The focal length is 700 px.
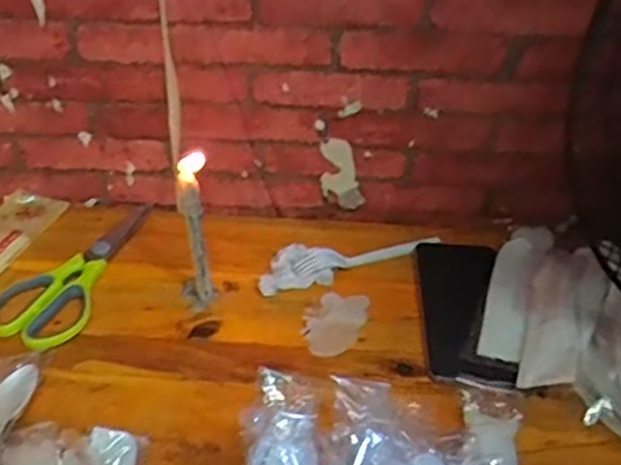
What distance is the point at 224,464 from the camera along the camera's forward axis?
469 millimetres

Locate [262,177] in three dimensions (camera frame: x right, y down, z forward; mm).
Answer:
(-47, -53, 672)

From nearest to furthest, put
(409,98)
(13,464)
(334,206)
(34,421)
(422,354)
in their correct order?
1. (13,464)
2. (34,421)
3. (422,354)
4. (409,98)
5. (334,206)

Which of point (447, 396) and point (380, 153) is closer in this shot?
point (447, 396)

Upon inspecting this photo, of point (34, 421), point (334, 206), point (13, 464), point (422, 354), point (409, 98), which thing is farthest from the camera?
point (334, 206)

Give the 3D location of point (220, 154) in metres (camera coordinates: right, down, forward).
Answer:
(-0.086, -0.074, 0.658)

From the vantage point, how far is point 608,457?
50.1cm

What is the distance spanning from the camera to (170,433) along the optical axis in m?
0.482

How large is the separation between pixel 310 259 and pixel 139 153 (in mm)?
194

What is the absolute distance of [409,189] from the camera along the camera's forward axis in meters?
0.670

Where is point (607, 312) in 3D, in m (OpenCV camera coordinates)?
(0.237, 0.064, 0.569)

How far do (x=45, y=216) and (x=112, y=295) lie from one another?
0.133 meters

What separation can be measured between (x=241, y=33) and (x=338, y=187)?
0.176 metres

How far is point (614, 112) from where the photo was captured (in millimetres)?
509

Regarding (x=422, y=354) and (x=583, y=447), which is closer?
(x=583, y=447)

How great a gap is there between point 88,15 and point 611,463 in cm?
53.0

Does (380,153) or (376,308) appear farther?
(380,153)

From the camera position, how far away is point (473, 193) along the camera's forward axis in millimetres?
672

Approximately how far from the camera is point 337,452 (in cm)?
40.2

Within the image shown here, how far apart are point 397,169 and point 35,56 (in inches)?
13.40

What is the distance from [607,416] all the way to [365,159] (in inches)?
11.76

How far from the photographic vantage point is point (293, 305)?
0.593 metres

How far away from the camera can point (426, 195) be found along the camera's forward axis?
690 mm
